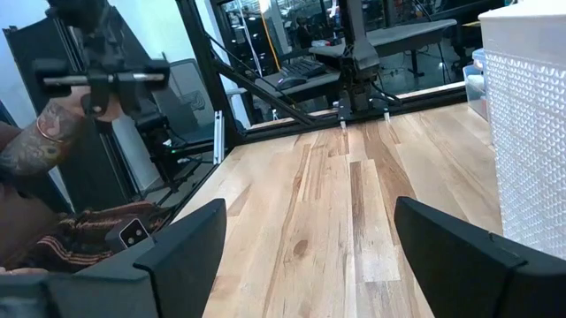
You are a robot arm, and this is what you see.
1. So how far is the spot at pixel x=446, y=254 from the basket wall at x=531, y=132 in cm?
approx. 18.1 cm
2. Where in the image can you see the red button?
not found
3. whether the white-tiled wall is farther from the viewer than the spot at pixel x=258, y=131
not in the image
